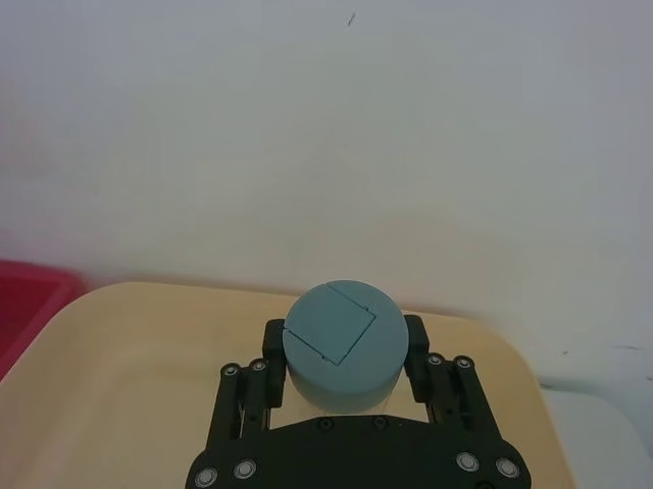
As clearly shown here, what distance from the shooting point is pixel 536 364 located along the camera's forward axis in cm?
35.8

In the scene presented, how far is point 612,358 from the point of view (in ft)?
1.110

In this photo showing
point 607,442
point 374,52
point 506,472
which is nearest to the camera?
point 506,472

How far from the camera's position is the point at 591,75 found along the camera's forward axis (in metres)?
0.199

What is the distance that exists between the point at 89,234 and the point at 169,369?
0.130 m

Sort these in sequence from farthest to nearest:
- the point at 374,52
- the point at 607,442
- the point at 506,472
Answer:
the point at 607,442 → the point at 374,52 → the point at 506,472

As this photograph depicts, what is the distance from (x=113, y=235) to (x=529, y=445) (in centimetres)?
35.7

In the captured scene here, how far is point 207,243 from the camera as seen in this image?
31.2cm

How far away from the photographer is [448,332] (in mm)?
319

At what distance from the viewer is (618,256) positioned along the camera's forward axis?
269 mm

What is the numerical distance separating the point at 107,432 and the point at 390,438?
0.285m

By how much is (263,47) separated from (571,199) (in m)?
0.204

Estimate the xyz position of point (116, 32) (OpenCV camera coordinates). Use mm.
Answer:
(-115, -116, 215)

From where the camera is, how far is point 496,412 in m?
0.318

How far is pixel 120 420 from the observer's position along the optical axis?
1.011 ft

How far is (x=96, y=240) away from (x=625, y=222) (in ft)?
1.255

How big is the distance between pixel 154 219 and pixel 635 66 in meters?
0.308

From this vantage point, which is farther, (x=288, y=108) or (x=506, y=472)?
(x=288, y=108)

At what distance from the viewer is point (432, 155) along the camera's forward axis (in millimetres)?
240

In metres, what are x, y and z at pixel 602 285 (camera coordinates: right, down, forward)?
(0.200, 0.030, 0.289)

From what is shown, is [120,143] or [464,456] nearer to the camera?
[464,456]

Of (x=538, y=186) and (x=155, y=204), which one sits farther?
(x=155, y=204)

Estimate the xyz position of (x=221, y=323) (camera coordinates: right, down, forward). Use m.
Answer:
(-0.088, 0.066, 0.332)
